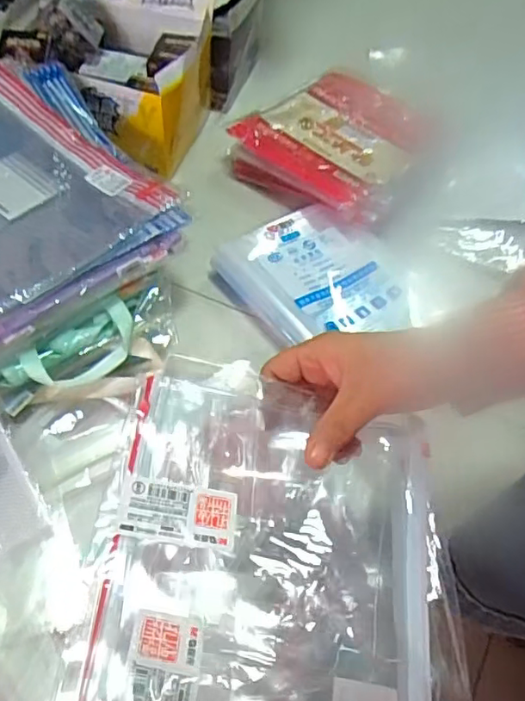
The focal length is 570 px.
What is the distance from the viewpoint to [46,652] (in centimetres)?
41.6

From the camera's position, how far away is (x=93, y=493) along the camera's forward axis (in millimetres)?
502

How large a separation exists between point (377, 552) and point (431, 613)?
0.142 feet

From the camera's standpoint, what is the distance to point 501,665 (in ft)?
1.558

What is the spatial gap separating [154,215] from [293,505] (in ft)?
1.332

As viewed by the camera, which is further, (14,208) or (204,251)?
(204,251)

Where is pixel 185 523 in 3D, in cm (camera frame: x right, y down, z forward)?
(-4.2, 9.4, 29.4)

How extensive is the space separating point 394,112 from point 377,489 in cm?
70.9

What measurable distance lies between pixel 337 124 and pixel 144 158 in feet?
0.919

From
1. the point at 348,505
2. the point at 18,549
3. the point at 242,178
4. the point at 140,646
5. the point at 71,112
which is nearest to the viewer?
the point at 140,646

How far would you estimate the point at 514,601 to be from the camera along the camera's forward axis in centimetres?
38.2

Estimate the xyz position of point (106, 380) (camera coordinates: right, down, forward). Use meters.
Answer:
(-0.167, 0.033, 0.586)

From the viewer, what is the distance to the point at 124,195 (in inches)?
25.47

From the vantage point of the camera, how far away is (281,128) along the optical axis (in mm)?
859

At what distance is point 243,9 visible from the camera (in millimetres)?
917

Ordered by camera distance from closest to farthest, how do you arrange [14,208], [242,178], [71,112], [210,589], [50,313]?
[210,589], [50,313], [14,208], [71,112], [242,178]

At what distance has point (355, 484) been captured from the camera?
341 mm

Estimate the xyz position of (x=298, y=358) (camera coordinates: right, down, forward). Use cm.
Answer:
(2.1, 0.7, 36.5)

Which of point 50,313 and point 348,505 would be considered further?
point 50,313

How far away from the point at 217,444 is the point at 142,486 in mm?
54

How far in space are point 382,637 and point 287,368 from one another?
0.166 meters

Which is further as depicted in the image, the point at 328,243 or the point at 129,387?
the point at 328,243

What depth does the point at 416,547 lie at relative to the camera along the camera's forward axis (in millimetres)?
328
